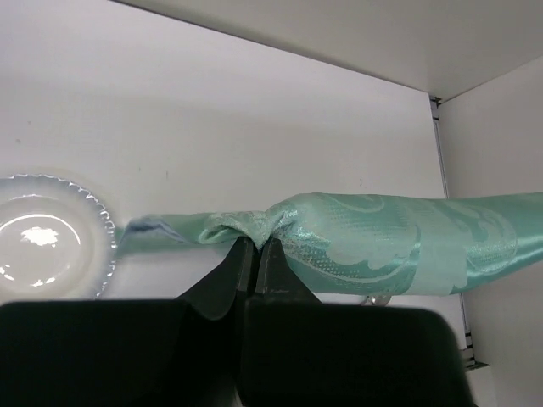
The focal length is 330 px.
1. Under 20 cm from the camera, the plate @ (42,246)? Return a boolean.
False
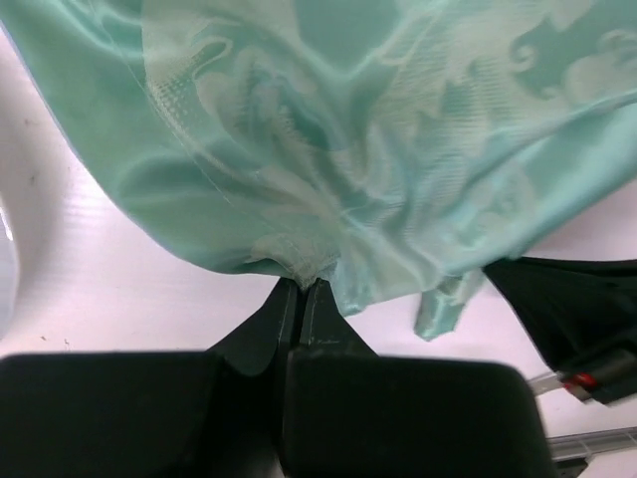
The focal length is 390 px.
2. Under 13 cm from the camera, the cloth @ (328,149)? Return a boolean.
False
